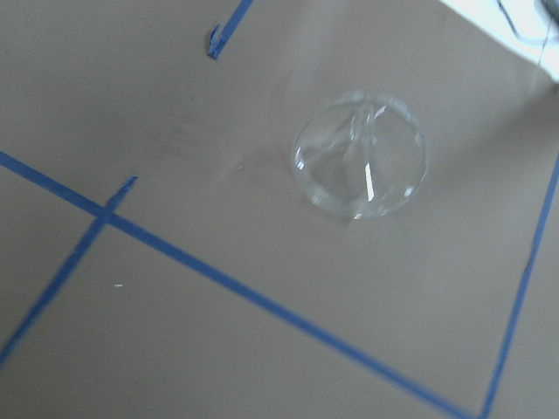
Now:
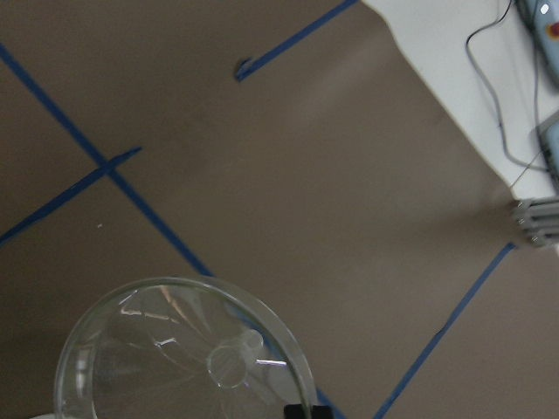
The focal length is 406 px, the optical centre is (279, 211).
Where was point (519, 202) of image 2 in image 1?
out of view
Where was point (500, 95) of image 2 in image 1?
out of view
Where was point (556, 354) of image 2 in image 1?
out of view
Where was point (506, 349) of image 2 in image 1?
out of view
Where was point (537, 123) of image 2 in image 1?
out of view
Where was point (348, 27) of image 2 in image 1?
out of view
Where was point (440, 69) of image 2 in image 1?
out of view
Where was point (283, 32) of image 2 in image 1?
out of view
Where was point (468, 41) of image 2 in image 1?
out of view
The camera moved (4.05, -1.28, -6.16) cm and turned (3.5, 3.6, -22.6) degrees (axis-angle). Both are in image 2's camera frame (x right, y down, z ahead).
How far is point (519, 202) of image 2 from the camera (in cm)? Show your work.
In image 1: out of view, so can't triangulate
Depth ≈ 61.3 cm
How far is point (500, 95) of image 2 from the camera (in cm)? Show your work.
In image 1: out of view, so can't triangulate
Depth ≈ 65.6 cm
